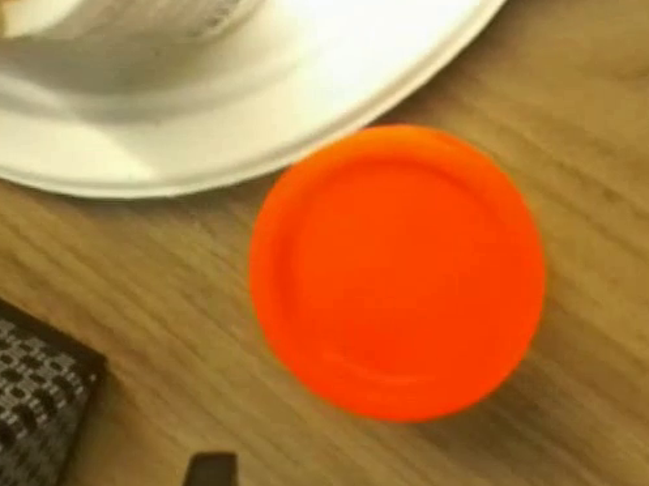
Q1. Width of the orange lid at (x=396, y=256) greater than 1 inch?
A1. yes

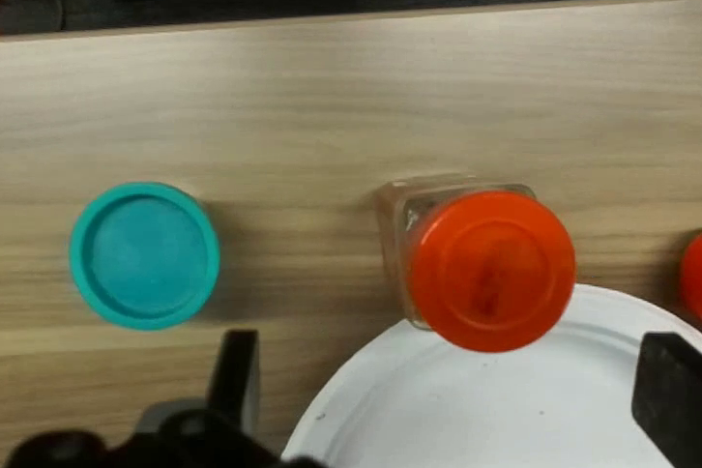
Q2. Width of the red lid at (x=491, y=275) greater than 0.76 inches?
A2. yes

